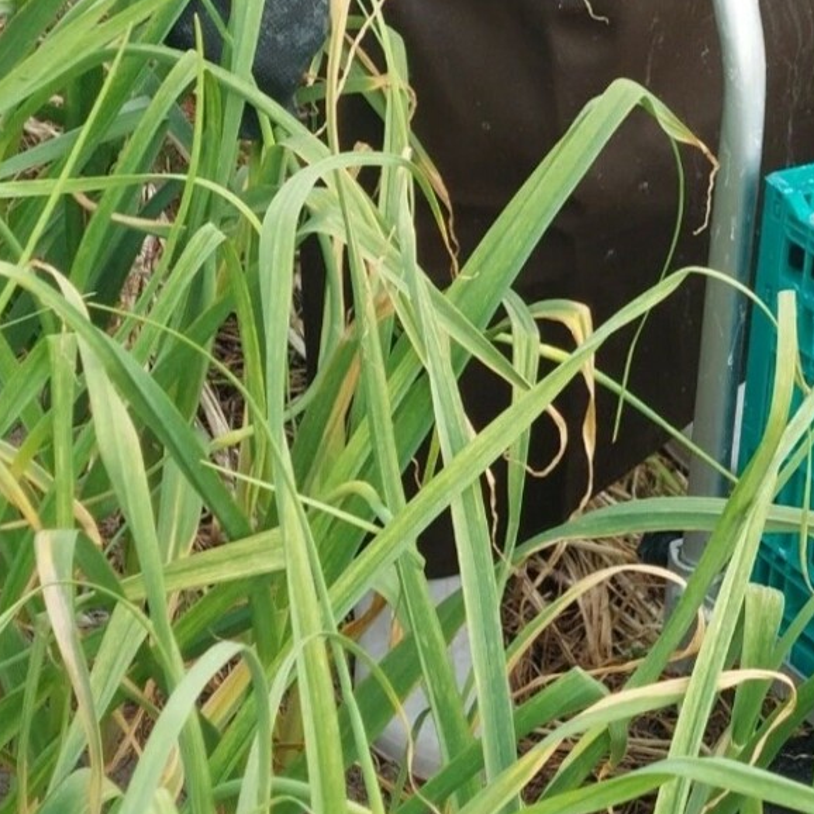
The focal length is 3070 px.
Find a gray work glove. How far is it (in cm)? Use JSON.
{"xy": [276, 23], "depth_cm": 208.8}
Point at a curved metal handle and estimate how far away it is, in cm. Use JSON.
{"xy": [755, 65], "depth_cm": 192.8}
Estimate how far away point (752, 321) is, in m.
1.978
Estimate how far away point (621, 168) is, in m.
2.218
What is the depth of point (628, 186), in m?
2.228
